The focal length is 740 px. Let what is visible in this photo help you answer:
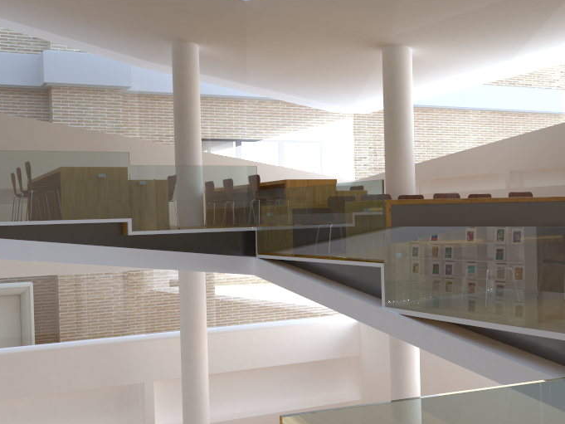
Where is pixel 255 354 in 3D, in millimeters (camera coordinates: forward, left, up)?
(14047, 524, -2735)

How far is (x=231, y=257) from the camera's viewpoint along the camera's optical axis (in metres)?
9.10

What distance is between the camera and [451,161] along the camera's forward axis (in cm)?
1228

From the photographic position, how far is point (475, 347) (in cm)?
594

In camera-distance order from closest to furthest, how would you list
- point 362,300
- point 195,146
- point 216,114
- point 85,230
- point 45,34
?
point 362,300
point 85,230
point 195,146
point 45,34
point 216,114

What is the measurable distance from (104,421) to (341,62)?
298 inches

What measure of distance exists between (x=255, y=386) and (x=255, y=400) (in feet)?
0.91

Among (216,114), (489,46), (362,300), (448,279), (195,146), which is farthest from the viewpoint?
(216,114)

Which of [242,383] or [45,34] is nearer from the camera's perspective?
[45,34]

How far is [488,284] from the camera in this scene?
5.86 m

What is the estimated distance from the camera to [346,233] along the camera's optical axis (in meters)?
7.54

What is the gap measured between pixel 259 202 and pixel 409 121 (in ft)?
9.13

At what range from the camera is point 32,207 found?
8.08 m

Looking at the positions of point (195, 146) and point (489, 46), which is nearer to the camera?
point (489, 46)

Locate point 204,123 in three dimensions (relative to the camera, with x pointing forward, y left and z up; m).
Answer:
(13.93, 1.47, 1.67)

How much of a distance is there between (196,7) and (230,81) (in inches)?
170

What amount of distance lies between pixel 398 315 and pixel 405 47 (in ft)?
16.5

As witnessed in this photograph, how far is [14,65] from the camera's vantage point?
12.5 metres

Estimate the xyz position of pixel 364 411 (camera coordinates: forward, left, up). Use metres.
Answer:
(2.59, -0.29, -0.71)

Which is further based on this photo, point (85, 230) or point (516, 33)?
point (516, 33)

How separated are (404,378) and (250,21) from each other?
5.45 m

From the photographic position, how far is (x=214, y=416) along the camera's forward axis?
14099mm

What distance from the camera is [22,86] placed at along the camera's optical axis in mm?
12535
